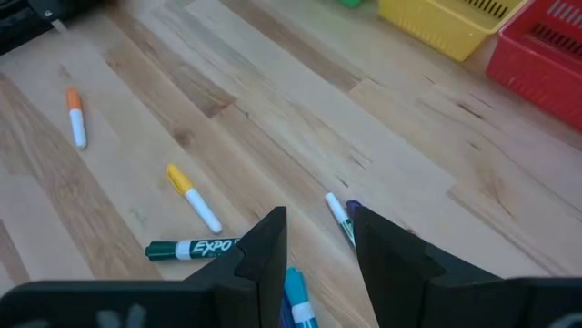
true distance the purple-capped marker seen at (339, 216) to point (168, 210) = 6.5in.
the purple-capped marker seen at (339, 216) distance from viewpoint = 10.7in.
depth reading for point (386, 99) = 13.2in.
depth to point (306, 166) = 11.9in.
